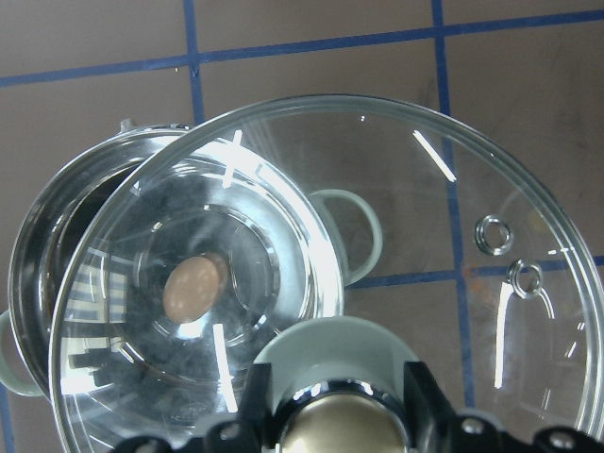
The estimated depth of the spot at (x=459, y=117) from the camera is 42.5 cm.
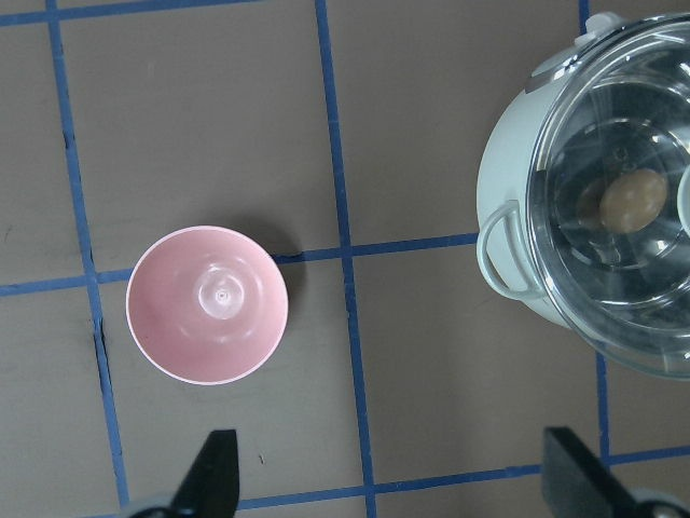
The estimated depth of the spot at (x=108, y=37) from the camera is 44.4 cm.
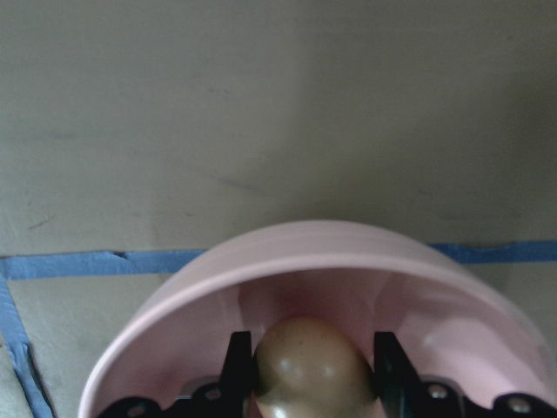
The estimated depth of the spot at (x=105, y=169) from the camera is 13.2 cm.
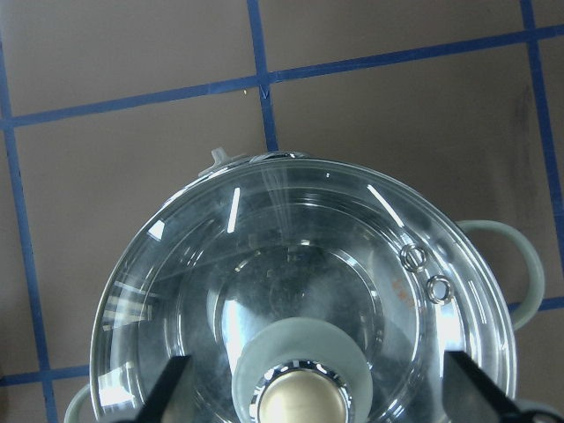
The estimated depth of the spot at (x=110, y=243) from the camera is 37.0 cm.
